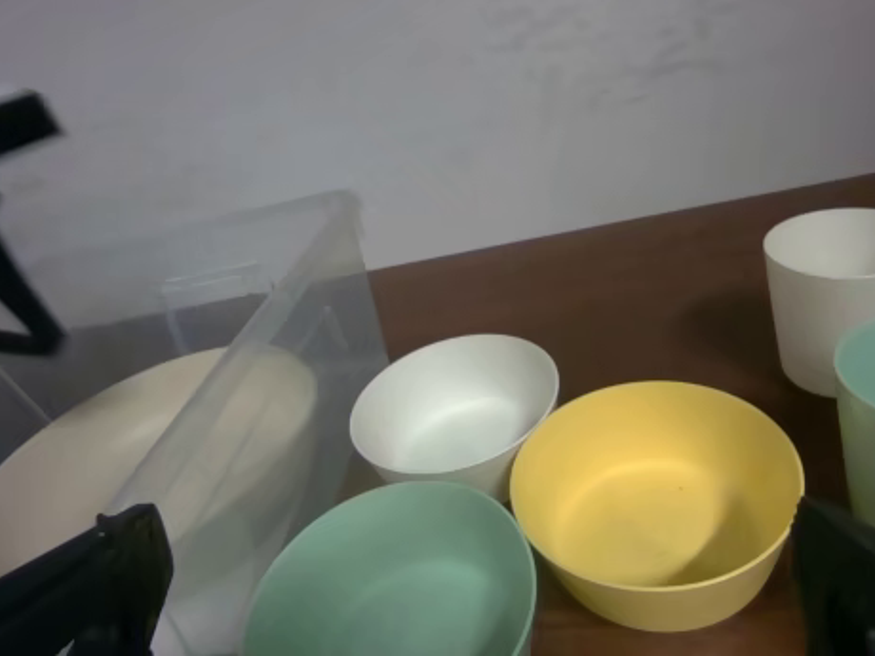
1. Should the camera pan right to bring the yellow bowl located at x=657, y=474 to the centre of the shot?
Yes.
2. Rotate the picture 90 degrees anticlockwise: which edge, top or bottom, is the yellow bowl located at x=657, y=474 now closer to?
Top.
